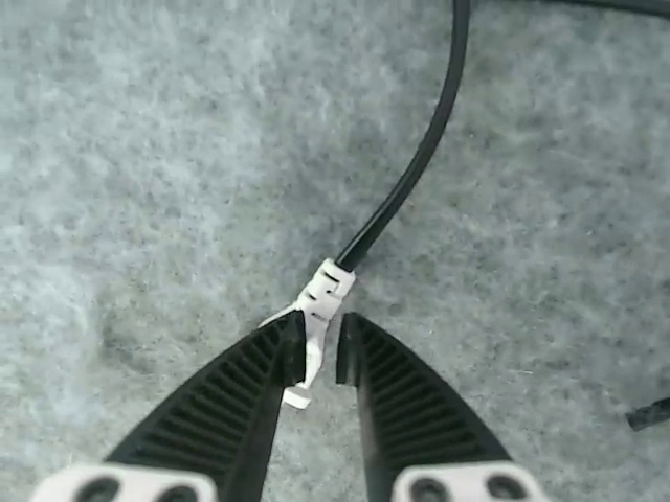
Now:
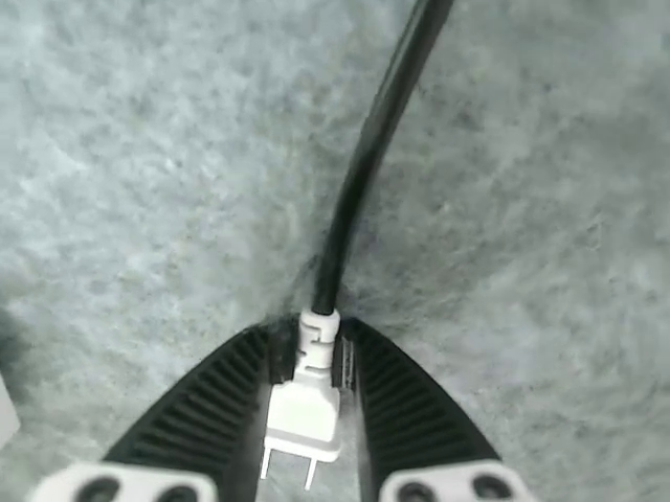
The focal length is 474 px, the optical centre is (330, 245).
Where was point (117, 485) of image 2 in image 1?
on the gripper
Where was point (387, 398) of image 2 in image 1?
on the gripper
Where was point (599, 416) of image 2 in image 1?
hidden
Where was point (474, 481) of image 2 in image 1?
on the gripper
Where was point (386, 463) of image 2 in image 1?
on the gripper
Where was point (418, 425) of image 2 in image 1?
on the gripper
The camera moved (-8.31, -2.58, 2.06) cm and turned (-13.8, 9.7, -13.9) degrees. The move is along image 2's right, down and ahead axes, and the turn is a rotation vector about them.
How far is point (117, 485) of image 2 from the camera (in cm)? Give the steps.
In image 1: it moves with the camera, so can't triangulate
Depth by eye ≈ 7.1 cm
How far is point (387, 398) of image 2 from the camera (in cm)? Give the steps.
In image 1: it moves with the camera, so can't triangulate
Depth by eye ≈ 9.7 cm
